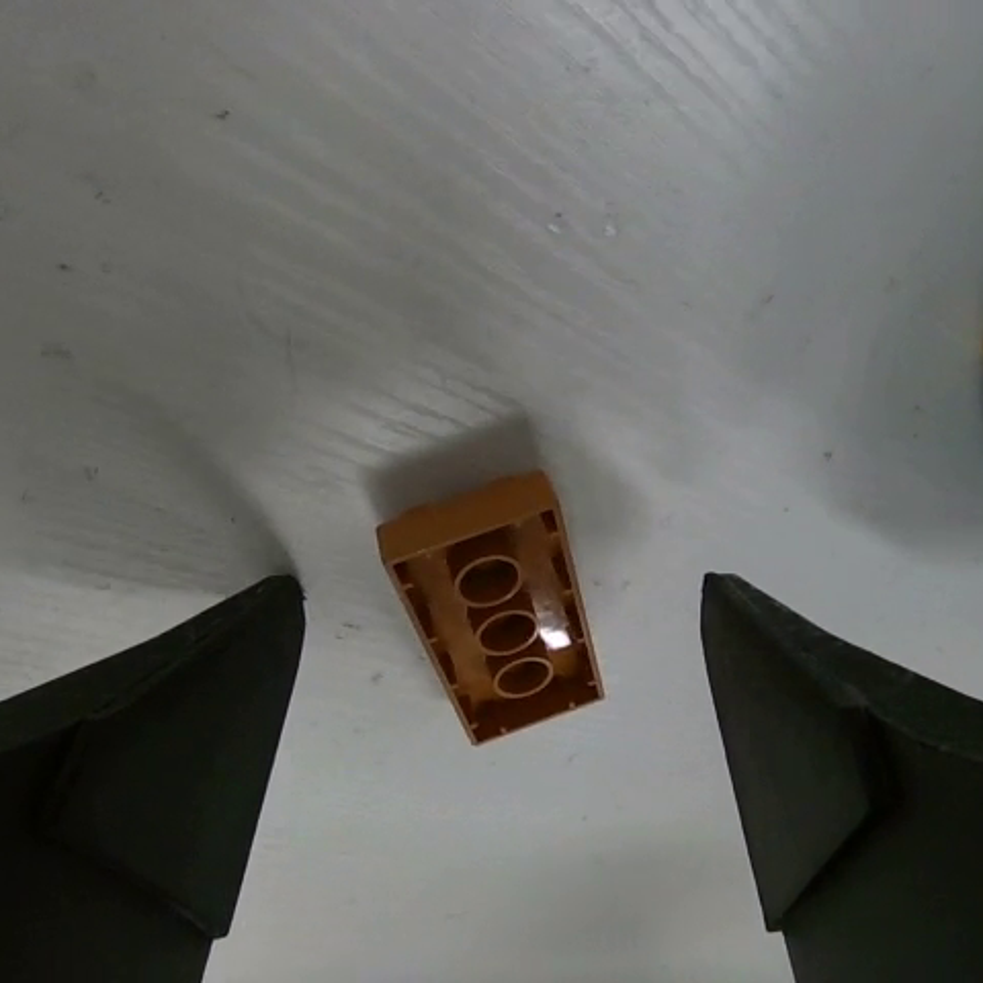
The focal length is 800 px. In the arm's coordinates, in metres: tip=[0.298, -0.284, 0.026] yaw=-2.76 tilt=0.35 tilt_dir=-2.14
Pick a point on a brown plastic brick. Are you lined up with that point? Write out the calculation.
Brown plastic brick: at (482, 568)
Where the gripper would land: (494, 590)
Offset right in the picture: about -0.001 m
Offset up in the picture: about 0.003 m
Picture right, in the arm's axes = (cos(yaw), sin(yaw)) = (cos(-2.76), sin(-2.76)) = (-0.928, -0.372)
Picture up, in the arm's axes = (-sin(yaw), cos(yaw)) = (0.372, -0.928)
Move = offset right * picture right + offset up * picture up = -0.001 * (-0.928, -0.372) + 0.003 * (0.372, -0.928) = (0.002, -0.002) m
New position = tip + move = (0.298, -0.284) + (0.002, -0.002) = (0.300, -0.286) m
Length of the move = sqrt(0.002^2 + (-0.002)^2) = 0.003 m
Lined up (within 0.02 m)? 0.003 < 0.02, so yes
